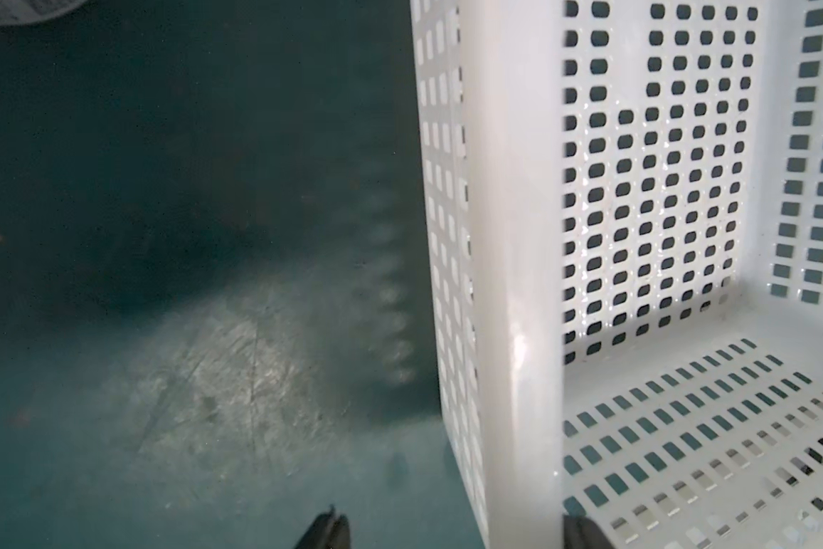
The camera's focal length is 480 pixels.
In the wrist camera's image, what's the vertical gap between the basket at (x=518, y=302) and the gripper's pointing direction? 57 mm up
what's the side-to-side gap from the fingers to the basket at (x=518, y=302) 8 mm right
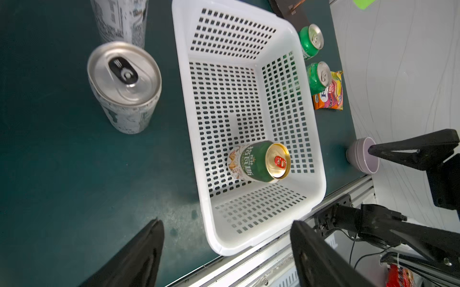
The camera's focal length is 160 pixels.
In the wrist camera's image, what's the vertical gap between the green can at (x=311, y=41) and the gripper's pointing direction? 108 mm up
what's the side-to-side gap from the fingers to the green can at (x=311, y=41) 176 mm right
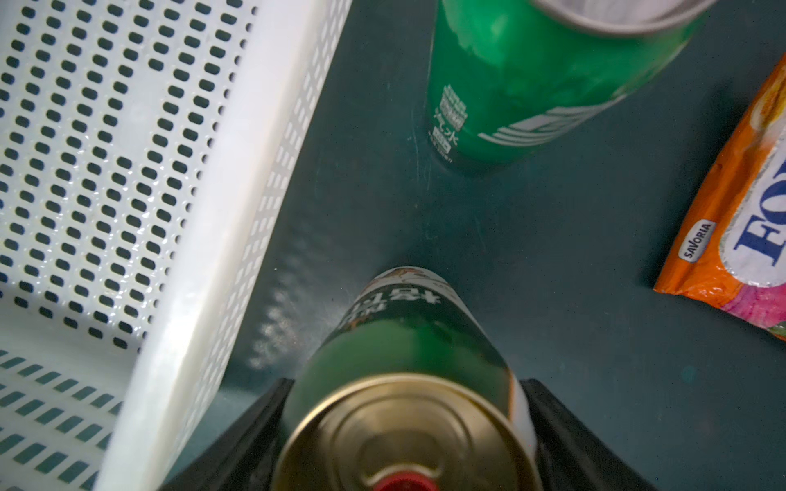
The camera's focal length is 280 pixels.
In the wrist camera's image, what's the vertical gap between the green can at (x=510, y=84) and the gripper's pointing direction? 90 mm up
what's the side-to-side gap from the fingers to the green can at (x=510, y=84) 29 mm right
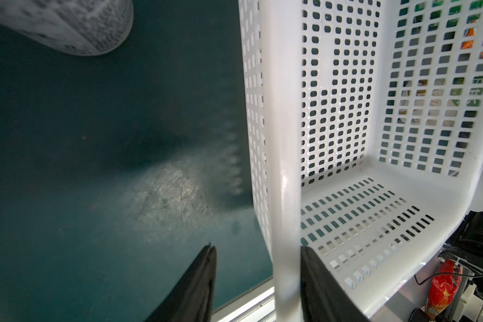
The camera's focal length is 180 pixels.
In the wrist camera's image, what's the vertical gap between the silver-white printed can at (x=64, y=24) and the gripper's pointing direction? 98 mm up
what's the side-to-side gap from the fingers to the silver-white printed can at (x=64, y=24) 74 mm left
